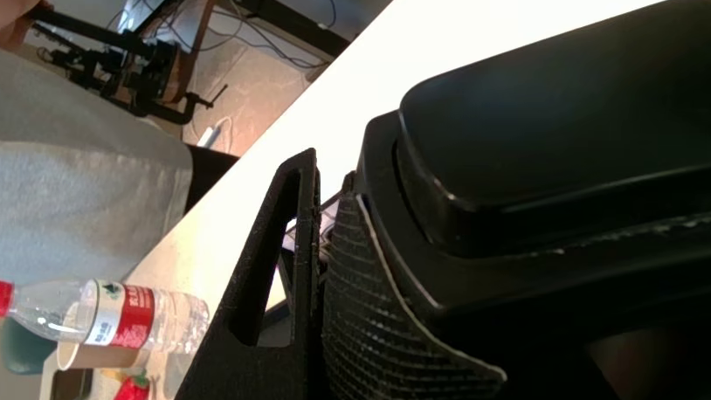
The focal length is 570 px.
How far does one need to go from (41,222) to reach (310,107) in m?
0.42

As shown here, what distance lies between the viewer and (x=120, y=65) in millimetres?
1092

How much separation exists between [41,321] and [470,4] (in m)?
0.46

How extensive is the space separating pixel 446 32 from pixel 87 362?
539mm

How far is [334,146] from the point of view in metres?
0.51

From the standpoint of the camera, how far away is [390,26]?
1.608 ft

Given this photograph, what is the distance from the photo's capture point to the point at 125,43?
1.05 meters

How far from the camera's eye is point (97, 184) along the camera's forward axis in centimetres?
74.3

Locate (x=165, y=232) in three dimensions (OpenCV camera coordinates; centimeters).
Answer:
(-28.3, 4.9, 82.5)

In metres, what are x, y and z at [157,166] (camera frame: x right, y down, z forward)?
(-0.285, -0.048, 0.798)

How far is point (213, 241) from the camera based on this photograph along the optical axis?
639 mm

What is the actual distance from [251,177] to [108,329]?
21.1cm

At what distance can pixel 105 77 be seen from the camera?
3.600 feet

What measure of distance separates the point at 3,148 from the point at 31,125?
46mm

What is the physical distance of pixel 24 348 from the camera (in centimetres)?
132.8

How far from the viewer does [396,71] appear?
469 mm

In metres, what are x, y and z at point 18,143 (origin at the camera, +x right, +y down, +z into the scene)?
(-0.419, -0.070, 0.677)

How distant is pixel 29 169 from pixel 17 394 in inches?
63.31
